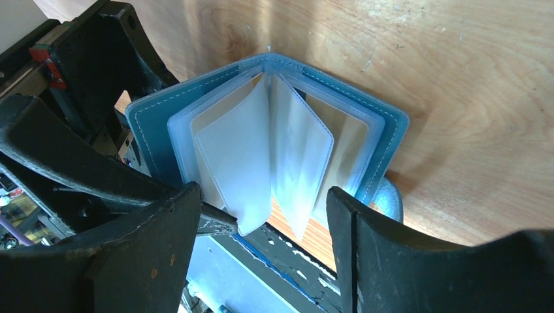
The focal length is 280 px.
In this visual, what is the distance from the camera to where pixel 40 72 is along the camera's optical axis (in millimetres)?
121

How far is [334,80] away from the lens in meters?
0.134

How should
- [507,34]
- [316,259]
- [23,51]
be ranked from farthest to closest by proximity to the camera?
[316,259], [23,51], [507,34]

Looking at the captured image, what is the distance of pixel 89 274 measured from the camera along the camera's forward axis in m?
0.061

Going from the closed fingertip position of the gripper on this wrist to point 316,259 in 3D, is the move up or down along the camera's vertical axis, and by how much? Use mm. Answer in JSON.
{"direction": "down", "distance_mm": 75}

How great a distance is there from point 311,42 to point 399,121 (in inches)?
2.19

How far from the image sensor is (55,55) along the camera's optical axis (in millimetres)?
121

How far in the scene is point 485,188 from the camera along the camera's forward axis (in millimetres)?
118

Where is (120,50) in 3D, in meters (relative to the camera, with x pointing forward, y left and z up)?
(0.159, 0.088, 0.060)

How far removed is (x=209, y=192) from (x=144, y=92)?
0.082 metres

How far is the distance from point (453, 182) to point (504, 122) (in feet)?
0.114

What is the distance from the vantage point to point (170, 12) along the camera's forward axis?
193 millimetres

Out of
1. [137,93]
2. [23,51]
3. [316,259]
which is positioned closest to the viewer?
[23,51]

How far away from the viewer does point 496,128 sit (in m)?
0.104

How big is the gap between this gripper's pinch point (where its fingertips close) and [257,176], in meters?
0.019

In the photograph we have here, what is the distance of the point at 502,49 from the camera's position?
0.298 ft

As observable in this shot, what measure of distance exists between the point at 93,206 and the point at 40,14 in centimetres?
9.6

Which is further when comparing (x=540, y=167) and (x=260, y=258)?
(x=260, y=258)

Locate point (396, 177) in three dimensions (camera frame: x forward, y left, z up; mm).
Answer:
(144, -63, -12)

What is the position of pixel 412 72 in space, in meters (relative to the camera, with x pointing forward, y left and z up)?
(0.112, -0.056, 0.034)

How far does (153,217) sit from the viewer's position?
9.6 cm

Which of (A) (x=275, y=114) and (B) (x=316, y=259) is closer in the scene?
(A) (x=275, y=114)

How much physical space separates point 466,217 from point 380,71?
80mm

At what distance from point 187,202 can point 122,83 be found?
3.94 inches

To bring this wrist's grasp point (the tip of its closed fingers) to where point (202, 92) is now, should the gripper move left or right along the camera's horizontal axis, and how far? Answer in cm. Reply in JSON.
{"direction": "left", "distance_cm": 2.8}

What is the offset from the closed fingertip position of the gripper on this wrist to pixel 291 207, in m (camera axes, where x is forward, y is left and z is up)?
(0.034, -0.017, -0.016)

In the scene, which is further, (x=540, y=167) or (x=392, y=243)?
(x=540, y=167)
